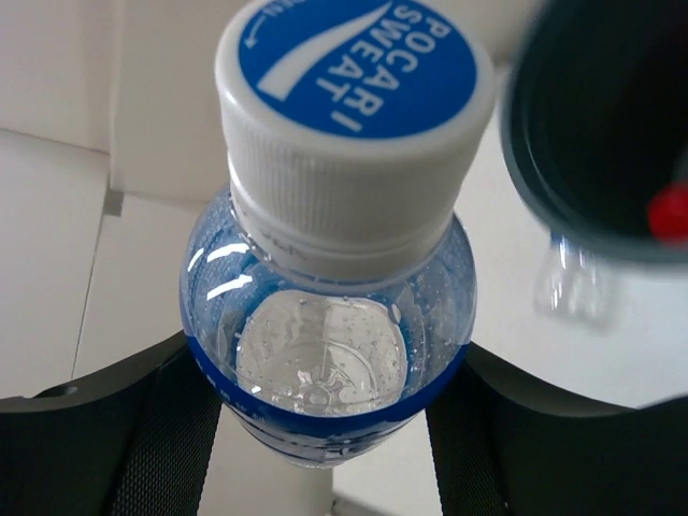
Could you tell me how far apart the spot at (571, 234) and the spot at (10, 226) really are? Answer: I'd say 38.7 inches.
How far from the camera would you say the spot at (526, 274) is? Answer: I'd estimate 22.3 inches.
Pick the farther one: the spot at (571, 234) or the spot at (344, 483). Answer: The spot at (344, 483).
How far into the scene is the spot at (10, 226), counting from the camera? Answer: It's about 32.4 inches away.
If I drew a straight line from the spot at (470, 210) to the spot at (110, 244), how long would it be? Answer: ~29.7 inches
